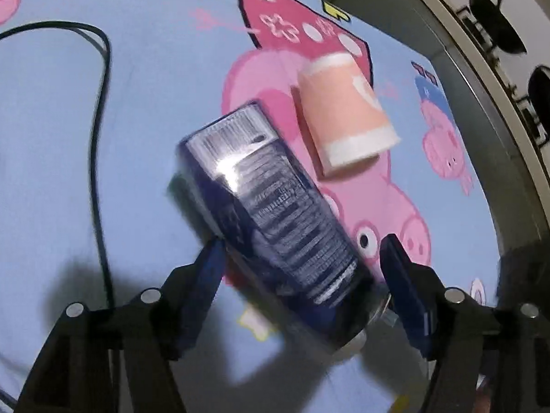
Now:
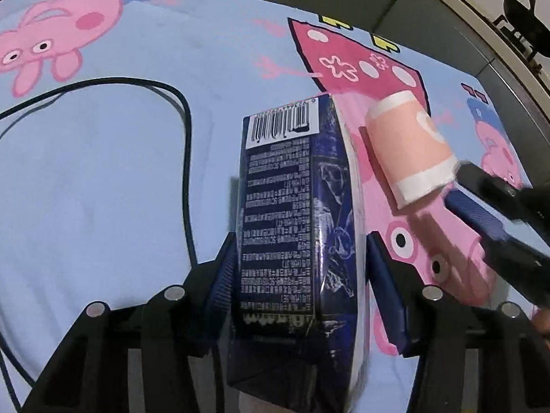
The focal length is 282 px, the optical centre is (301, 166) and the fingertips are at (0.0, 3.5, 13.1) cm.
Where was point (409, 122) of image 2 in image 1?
[344, 84]
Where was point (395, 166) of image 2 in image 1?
[323, 128]
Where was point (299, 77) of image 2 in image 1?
[234, 31]
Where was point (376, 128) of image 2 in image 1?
[307, 87]
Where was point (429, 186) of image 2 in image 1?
[361, 152]
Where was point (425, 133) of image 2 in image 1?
[361, 98]
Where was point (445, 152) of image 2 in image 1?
[382, 120]
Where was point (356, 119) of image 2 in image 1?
[288, 78]
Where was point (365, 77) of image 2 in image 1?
[306, 39]
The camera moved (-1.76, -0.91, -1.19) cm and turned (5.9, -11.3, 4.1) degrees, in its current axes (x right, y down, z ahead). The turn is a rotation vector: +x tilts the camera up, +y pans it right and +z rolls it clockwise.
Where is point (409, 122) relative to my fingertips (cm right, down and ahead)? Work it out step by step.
Same point in image 1: (344, 84)
Lens distortion: small
With the camera's turn undone = (344, 84) rotated by (-5.9, 11.3, -4.1) degrees = (396, 107)
Disparity in y = 107 - 122 = -15 px
Pixels from centre = 107 - 166 = -59 px
Depth = (focal length · move down - pixels from centre · move ahead) / disparity = (282 · (-0.91) - (-59) · (-1.19)) / (-15) = (-256.62 - 70.21) / (-15) = -326.83 / (-15) = 21.8 cm
Right of the camera ≈ 8.9 cm
Down from the camera ≈ -3.6 cm
From the fingertips = (right, down, depth) - fingertips = (8.9, -3.6, 21.8) - (0.0, 3.5, 13.1) = (8.9, -7.1, 8.7) cm
Between the fingers? no
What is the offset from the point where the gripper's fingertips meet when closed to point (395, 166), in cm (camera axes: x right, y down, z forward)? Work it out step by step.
Same point in image 1: (323, 128)
Lens distortion: too large to triangulate
Depth ≈ 20.6 cm
Right of the camera ≈ 7.1 cm
Down from the camera ≈ 0.0 cm
From the fingertips = (right, down, depth) - fingertips = (7.1, 0.0, 20.6) - (0.0, 3.5, 13.1) = (7.1, -3.5, 7.5) cm
Between the fingers? no
